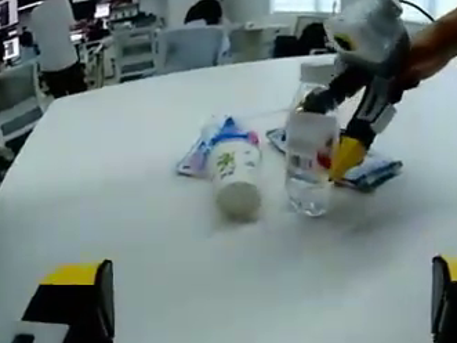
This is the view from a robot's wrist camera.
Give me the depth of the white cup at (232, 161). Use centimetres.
around 34.9 centimetres

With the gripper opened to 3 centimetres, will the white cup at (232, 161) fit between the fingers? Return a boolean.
false

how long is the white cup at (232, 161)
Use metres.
around 0.099 metres

